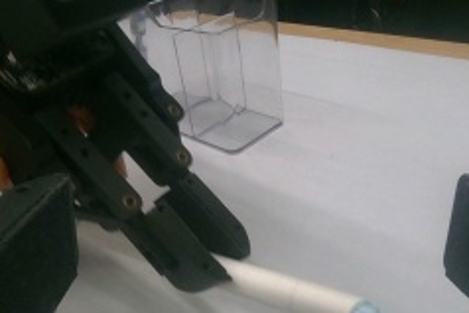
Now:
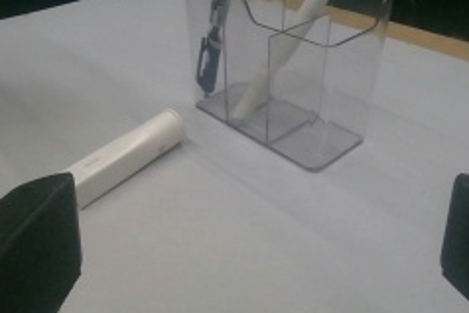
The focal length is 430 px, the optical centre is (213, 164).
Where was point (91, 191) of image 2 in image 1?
hidden
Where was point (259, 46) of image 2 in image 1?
[168, 47]
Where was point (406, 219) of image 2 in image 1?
[314, 180]
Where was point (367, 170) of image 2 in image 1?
[285, 146]
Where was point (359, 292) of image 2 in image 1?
[263, 243]
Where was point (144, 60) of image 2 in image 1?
hidden
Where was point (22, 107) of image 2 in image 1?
out of view
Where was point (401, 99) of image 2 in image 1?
[323, 86]
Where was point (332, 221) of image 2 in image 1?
[246, 191]
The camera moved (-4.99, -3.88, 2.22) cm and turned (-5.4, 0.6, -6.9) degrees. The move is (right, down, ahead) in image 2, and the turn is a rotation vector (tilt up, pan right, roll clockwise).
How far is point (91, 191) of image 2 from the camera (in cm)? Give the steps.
Same point in image 1: hidden, so can't triangulate
Estimated depth ≈ 25.7 cm
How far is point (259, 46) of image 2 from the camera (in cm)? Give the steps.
Same point in image 1: (168, 47)
Lens distortion: small
Corrected for the turn = (168, 47) rotated by (5.4, -0.6, 6.9) degrees = (179, -3)
Disparity in x = 179 - 259 = -80 px
Pixels from centre = 179 - 213 = -34 px
Depth = (focal length · move right - pixels from centre · move ahead) / disparity = (430 · (-4.99) - (-34) · 2.22) / (-80) = (-2145.7 - (-75.48)) / (-80) = -2070.22 / (-80) = 25.9 cm
